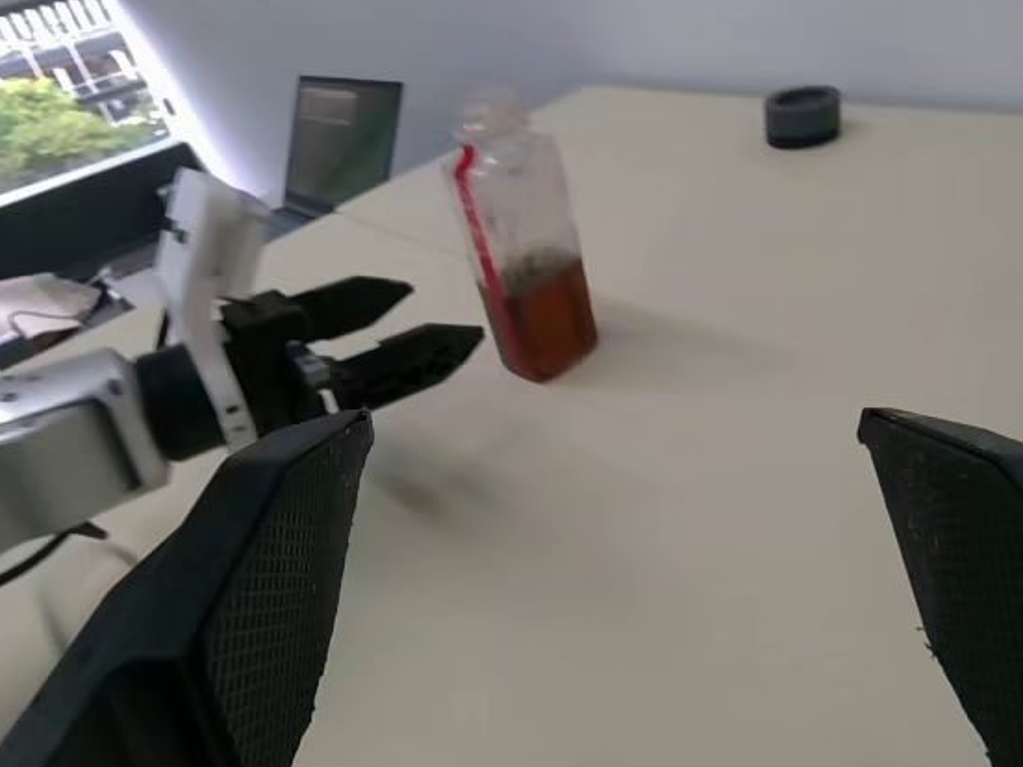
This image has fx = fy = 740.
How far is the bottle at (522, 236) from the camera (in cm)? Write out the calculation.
True span ~ 15.0 cm
Edge pixels: (487, 98), (558, 374)
Apparent span = sqrt((558 - 487)**2 + (374 - 98)**2) = 285 px
Distance from the camera = focal length * true span / apparent span = 740 * 15.0 / 285 = 38.9 cm
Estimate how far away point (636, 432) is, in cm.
36.8
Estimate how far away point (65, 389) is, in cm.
27.0
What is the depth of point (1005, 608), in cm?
7.1
